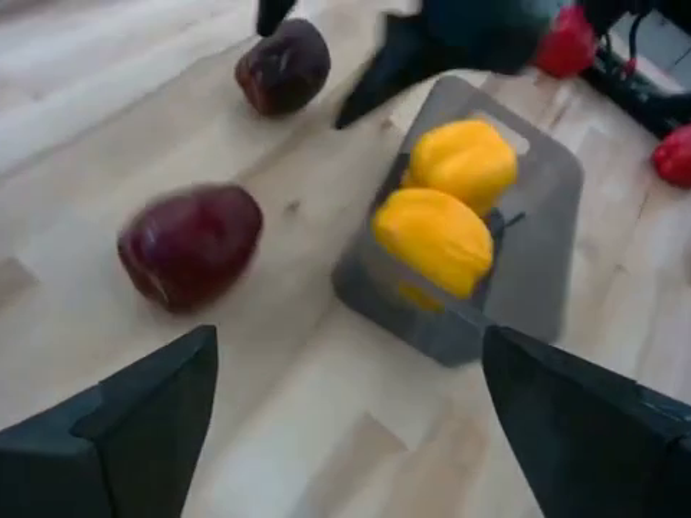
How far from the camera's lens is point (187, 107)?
0.363m

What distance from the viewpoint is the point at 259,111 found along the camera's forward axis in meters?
0.375

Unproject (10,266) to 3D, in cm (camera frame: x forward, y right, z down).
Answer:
(25.9, -19.8, 0.5)

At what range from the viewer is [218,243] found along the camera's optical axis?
24.5 centimetres

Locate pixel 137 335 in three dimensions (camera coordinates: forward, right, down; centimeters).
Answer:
(26.9, -12.5, 4.6)

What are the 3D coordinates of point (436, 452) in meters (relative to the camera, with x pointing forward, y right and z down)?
(0.309, 0.059, 0.127)

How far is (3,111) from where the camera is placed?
0.301 metres

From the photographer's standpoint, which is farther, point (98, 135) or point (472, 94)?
point (472, 94)

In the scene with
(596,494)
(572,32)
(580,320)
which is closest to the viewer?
(596,494)

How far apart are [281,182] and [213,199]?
0.119 metres

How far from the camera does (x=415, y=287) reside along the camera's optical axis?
27.8 centimetres

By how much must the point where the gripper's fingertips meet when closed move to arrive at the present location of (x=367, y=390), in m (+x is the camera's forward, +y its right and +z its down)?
(0.201, 0.012, 0.067)

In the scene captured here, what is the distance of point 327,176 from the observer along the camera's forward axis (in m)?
0.386

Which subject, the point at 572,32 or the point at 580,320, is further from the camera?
the point at 572,32

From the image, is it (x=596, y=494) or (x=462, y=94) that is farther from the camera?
(x=462, y=94)

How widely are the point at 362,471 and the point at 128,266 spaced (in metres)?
0.183

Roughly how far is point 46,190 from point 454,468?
0.322 meters

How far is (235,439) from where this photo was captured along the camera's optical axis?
0.864ft

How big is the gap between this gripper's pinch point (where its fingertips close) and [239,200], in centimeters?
17.1

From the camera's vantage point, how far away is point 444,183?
1.130 feet

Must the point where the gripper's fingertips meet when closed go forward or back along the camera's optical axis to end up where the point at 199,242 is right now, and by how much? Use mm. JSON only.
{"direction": "forward", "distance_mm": 129}

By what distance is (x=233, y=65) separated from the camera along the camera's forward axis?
0.404 metres

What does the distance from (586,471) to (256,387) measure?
23.1 centimetres

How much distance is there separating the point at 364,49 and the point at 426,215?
0.263 meters

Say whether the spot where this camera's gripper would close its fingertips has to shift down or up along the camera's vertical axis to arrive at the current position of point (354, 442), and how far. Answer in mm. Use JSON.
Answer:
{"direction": "down", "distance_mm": 94}

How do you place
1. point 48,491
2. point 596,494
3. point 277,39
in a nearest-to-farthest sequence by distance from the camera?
point 48,491 → point 596,494 → point 277,39
